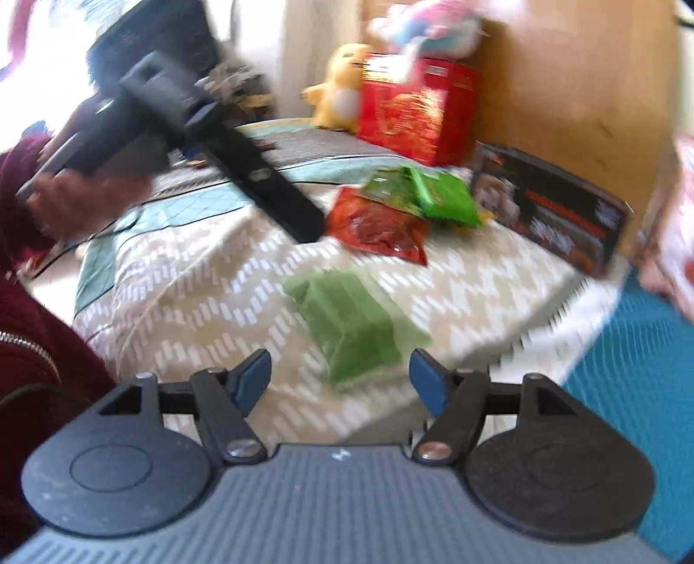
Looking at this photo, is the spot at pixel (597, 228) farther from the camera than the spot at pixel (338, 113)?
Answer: no
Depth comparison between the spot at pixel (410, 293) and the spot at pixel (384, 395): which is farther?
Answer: the spot at pixel (410, 293)
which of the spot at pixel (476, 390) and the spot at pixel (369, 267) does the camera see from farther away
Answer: the spot at pixel (369, 267)
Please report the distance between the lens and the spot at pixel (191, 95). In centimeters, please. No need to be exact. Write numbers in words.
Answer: ten centimetres
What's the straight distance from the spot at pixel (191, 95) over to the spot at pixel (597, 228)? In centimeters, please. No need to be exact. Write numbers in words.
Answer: thirty-five centimetres
